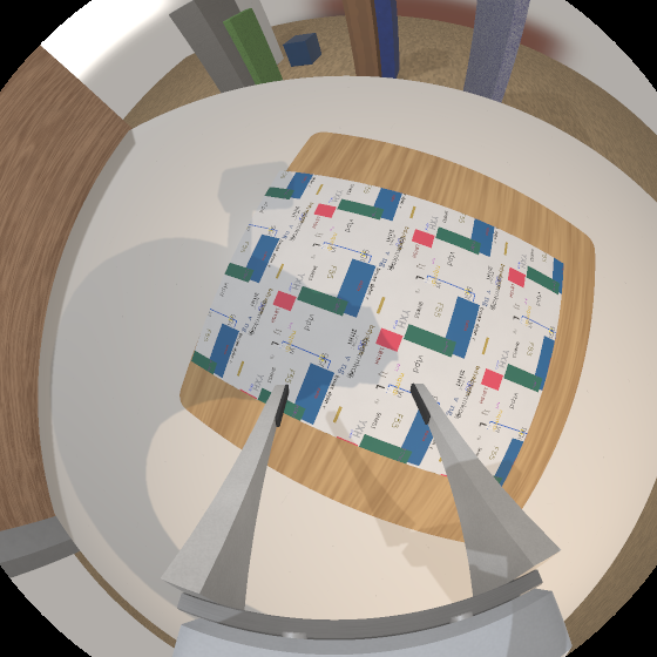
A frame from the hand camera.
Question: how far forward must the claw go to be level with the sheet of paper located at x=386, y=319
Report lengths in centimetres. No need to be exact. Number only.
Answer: 5

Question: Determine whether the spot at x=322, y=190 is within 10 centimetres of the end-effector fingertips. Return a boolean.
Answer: false

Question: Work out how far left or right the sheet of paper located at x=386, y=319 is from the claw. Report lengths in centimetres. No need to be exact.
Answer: right: 3

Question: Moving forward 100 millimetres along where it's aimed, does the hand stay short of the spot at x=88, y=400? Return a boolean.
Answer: false

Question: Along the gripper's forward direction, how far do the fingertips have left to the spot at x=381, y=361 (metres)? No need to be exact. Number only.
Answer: 0.04

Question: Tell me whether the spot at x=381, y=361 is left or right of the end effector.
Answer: right

